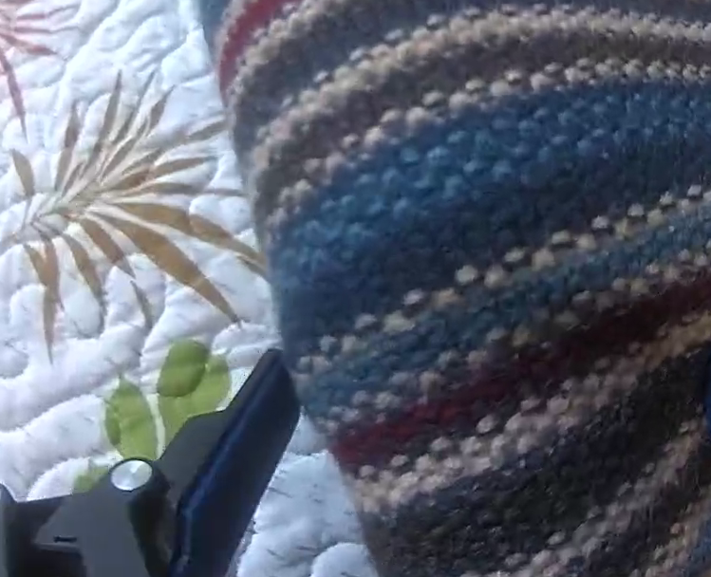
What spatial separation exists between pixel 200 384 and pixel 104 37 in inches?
5.45

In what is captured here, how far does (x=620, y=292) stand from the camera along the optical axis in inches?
3.83

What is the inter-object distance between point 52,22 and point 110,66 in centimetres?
4.5

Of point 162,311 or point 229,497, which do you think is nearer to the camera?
point 229,497

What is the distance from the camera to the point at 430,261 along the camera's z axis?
0.094 metres

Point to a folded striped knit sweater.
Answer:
[550,195]

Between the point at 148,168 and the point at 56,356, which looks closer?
the point at 56,356

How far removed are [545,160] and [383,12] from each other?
46mm

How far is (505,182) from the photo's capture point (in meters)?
0.095

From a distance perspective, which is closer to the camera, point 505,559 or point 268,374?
point 505,559

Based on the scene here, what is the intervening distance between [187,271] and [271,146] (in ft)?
0.216

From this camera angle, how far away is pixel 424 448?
0.309 feet

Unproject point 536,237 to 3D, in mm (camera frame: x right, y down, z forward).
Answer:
(30, -8, 94)

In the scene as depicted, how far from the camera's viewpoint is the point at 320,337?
0.332ft

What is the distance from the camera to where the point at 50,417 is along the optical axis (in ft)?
0.479

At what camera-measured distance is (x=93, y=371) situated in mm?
152

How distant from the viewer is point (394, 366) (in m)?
0.095

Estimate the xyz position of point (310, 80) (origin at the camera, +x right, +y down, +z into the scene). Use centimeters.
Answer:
(-1.0, -4.0, 11.1)
